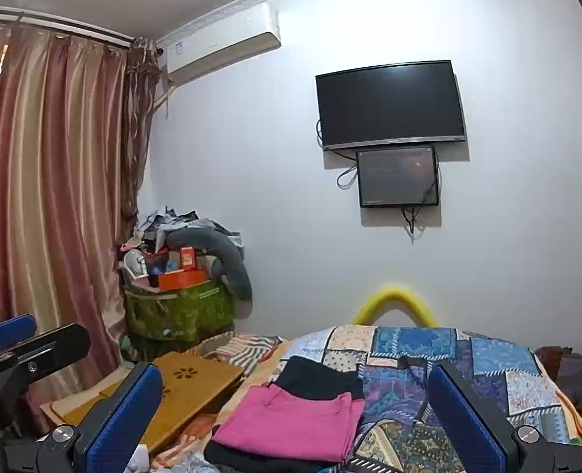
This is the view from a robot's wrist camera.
The estimated depth of the point at x=400, y=20 from the camera is 1.4 metres.
The point at x=215, y=190 sits deeper in the scene than the point at x=53, y=166, by 0.6 metres.
In the real scene, the point at x=312, y=403 and the point at x=153, y=142 are separated by 2.3 metres, point to point.
